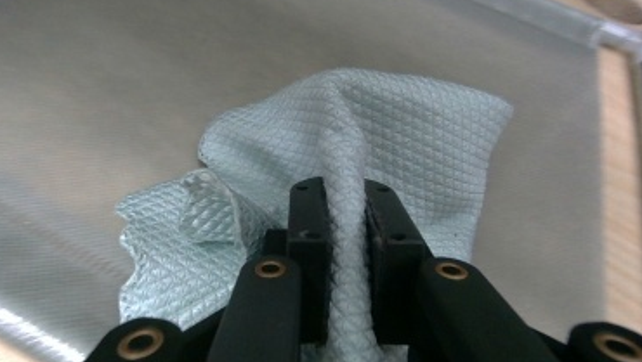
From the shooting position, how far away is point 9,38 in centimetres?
14.3

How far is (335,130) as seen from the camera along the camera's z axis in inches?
3.55

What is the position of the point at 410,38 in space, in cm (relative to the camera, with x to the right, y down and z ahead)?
(4.5, -7.1, 19.1)

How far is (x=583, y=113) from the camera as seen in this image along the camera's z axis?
18.5cm

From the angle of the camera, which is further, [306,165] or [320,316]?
[306,165]

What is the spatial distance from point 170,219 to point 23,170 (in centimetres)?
6.3

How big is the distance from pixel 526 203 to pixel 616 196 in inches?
1.73

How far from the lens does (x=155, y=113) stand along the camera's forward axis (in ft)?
0.45

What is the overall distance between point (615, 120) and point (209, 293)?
0.665 ft

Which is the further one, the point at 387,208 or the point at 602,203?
the point at 602,203

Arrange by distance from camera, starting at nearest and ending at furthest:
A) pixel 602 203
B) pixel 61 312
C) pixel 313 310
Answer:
pixel 313 310 → pixel 61 312 → pixel 602 203

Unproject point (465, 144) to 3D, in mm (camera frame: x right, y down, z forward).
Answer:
(35, -9, 92)

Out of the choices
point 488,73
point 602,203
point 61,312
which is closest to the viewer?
point 61,312

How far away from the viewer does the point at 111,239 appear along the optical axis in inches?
3.55

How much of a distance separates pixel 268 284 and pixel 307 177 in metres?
0.04

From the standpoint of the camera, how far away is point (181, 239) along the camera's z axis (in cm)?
9.0

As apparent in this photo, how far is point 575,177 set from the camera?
15.9 cm

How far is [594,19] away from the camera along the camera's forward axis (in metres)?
0.24

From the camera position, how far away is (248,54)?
163mm

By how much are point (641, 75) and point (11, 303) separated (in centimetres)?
29.6

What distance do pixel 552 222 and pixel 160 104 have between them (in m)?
0.15

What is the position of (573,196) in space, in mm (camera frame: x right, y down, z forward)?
(99, 6, 153)

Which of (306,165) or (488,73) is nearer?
(306,165)
